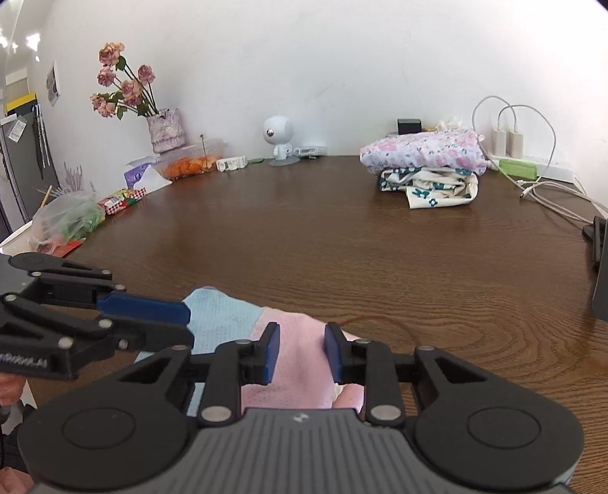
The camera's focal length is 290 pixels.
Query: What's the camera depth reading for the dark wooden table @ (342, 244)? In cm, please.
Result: 33.6 cm
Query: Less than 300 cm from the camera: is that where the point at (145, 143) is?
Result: Yes
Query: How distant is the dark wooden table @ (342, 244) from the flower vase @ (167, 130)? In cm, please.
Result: 89.1 cm
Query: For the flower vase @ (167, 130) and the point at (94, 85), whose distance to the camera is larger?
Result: The point at (94, 85)
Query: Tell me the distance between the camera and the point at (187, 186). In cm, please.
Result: 74.5 cm
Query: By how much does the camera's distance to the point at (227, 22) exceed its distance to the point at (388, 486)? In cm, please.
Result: 64.9 cm
